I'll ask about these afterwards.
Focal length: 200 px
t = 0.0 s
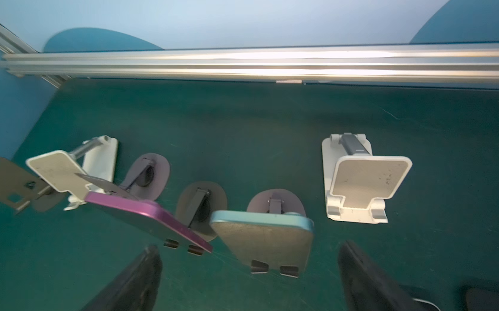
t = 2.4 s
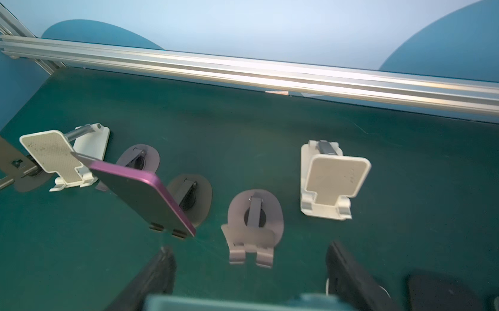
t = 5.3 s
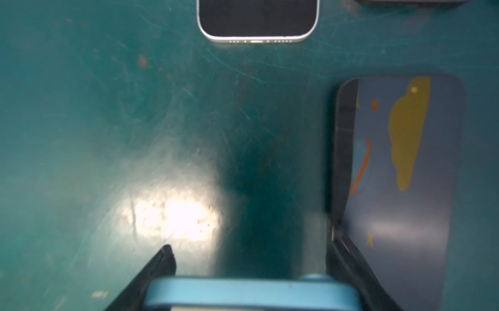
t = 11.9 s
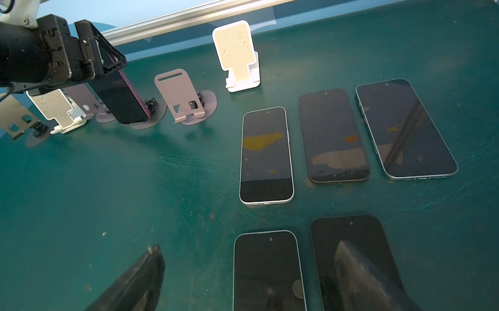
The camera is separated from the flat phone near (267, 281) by 214 mm.
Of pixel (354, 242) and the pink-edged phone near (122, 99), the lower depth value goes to pixel (354, 242).
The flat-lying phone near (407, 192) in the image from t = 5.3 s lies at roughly 131 mm from the camera.
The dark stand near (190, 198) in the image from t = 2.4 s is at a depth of 326 mm.
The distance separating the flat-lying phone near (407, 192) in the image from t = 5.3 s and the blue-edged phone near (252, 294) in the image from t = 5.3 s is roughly 120 mm.
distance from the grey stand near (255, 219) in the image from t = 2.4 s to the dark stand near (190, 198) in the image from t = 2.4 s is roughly 115 mm
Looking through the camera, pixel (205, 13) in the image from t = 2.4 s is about 316 mm away.
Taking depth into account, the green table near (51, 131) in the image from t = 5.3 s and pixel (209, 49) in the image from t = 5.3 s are 124 mm apart.
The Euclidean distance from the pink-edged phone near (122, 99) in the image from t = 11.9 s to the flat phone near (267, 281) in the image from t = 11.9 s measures 339 mm.
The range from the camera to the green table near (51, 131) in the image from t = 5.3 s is 137 mm.
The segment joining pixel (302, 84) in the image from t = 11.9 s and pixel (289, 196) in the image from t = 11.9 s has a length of 198 mm.
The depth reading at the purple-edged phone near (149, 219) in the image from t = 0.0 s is 154 mm.
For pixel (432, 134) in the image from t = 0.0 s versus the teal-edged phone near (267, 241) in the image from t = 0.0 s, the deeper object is pixel (432, 134) in the image from t = 0.0 s.
